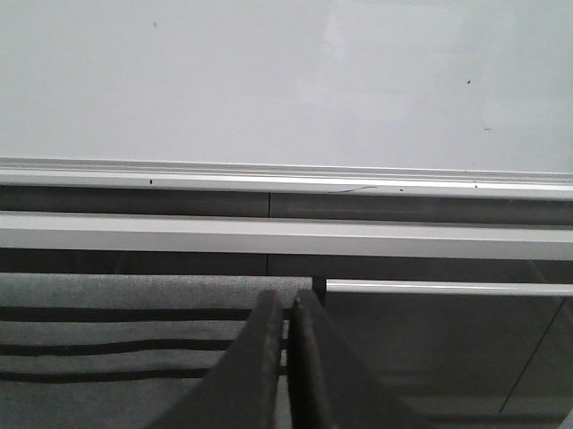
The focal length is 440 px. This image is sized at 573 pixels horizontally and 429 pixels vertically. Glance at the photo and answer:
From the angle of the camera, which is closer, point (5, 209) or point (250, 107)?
point (250, 107)

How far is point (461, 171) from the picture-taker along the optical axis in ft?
0.948

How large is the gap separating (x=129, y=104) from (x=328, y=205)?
0.473 feet

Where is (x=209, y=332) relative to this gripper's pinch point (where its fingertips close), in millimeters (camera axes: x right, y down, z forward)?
(-64, 81, 256)

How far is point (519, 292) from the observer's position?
13.87 inches

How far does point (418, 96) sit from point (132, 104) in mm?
169

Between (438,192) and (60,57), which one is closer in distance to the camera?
(60,57)

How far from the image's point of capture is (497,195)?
0.954 feet

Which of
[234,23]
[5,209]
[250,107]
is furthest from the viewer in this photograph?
[5,209]

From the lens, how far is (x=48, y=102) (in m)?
0.264

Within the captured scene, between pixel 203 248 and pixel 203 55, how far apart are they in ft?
0.448

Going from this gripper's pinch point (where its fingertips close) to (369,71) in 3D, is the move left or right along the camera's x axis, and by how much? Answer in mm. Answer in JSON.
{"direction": "right", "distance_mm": 47}

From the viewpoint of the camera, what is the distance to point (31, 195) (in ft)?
0.999

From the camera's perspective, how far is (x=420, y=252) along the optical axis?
1.057 ft

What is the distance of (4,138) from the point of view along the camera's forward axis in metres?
0.277

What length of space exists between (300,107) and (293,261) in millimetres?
127

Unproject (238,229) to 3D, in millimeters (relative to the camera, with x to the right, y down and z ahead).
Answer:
(-34, 23, 314)

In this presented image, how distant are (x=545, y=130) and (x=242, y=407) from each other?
0.277 meters

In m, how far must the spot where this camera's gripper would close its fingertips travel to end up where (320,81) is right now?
0.172

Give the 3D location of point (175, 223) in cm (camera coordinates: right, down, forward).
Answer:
(-8.0, 1.9, 31.6)

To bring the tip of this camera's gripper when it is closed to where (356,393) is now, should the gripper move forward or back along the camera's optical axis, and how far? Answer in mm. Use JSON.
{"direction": "back", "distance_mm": 46}

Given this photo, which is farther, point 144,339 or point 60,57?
point 144,339

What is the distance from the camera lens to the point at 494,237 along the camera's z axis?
1.038ft

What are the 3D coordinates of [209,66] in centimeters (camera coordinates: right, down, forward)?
(-4.4, -7.4, 25.0)

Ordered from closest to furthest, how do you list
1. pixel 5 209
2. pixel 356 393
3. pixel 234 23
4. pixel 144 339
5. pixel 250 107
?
pixel 356 393, pixel 234 23, pixel 250 107, pixel 5 209, pixel 144 339

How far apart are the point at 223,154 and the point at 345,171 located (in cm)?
8.0

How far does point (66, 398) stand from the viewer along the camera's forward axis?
425 mm
